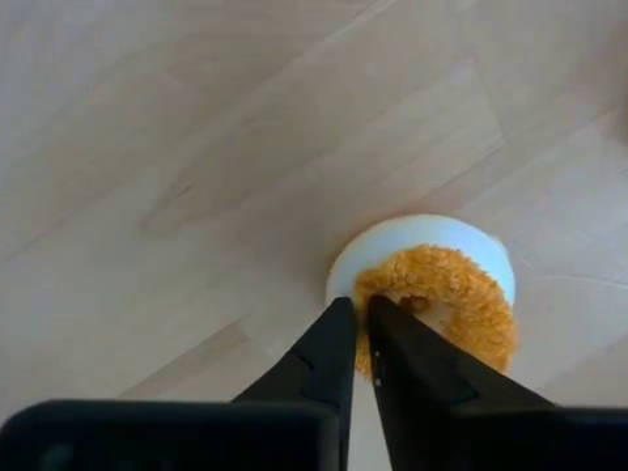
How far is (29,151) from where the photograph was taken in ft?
0.32

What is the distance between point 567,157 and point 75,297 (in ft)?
0.48

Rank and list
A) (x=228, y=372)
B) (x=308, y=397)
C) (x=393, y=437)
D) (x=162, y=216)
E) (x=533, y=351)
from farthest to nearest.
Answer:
1. (x=533, y=351)
2. (x=228, y=372)
3. (x=162, y=216)
4. (x=393, y=437)
5. (x=308, y=397)

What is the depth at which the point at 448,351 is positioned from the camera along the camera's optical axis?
0.07 m

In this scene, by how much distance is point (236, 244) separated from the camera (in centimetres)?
11.5

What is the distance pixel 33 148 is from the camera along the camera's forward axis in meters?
0.10

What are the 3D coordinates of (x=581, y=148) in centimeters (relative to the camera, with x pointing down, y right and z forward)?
(-2.6, 7.9, 12.5)

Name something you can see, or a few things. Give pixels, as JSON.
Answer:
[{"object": "orange mini donut", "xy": [441, 304]}]

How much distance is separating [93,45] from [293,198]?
0.06 metres

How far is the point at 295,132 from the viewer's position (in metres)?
0.11

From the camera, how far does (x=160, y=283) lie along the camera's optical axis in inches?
4.52

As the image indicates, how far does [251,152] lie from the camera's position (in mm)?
105

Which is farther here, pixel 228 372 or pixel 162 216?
pixel 228 372

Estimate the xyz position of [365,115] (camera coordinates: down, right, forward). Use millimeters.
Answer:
(-30, 13, 108)

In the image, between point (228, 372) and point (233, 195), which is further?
point (228, 372)

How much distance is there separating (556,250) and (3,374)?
6.83 inches

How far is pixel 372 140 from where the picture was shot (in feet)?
0.36

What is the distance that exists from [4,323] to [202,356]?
5.4cm
